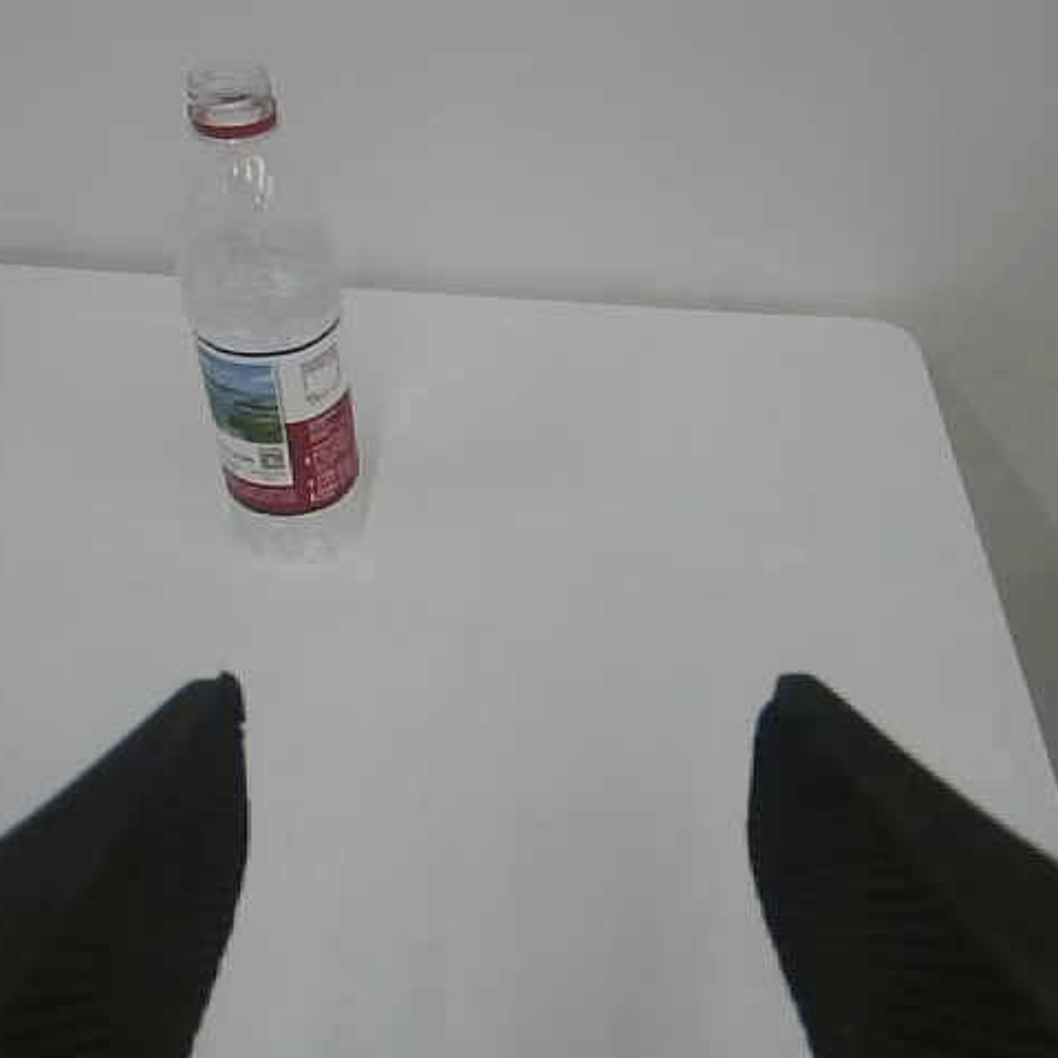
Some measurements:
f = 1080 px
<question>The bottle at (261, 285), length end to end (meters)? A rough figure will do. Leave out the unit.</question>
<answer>0.22</answer>
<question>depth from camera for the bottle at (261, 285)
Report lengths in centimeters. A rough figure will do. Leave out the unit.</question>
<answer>42</answer>
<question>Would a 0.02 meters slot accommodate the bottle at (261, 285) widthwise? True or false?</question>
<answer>False.</answer>
